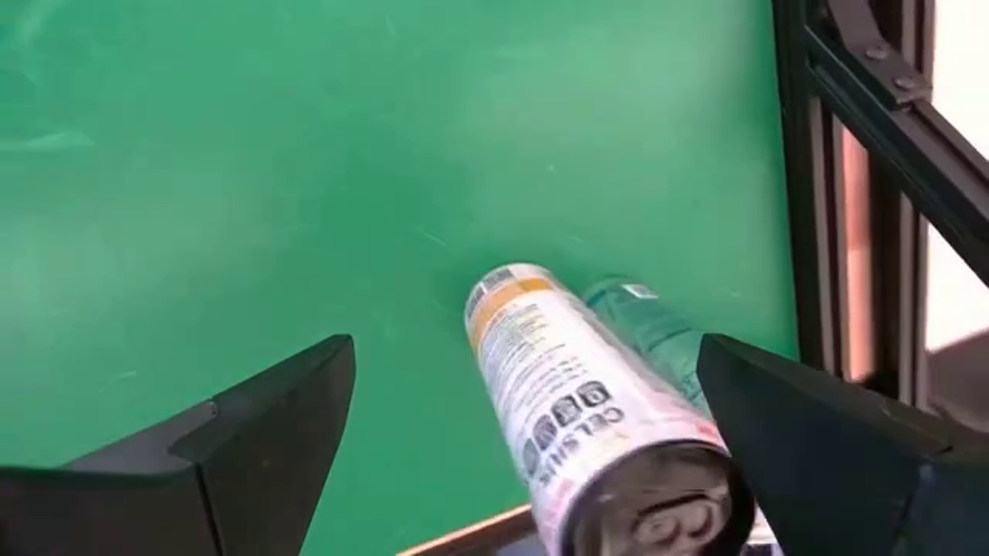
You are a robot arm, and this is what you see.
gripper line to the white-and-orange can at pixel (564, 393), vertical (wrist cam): Down: 38 mm
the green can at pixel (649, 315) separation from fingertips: 164 mm
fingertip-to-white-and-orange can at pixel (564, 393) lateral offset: Right: 13 mm
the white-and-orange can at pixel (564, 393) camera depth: 166 mm
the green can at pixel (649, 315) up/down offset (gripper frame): Down: 52 mm
